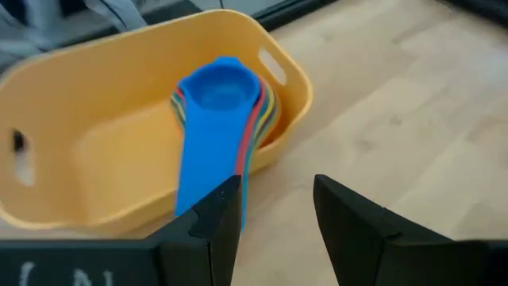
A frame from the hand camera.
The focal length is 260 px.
Prompt: Please estimate the fingertips' distance from the basket @ x=96, y=151. I need it in cm.
Response: 20.9 cm

Prompt: Need the vertical delta between the gripper's pointing axis and the measuring cups @ x=224, y=107 in tool coordinates. I need it in cm.
Response: up by 1.8 cm

Prompt: Which way is the measuring cups @ x=224, y=107 from the fingertips, left or right, and how far, in cm?
Response: left by 3.4 cm

Prompt: How far should the end effector advance along its axis to be level with the measuring cups @ x=224, y=107, in cm?
Response: 8.8 cm

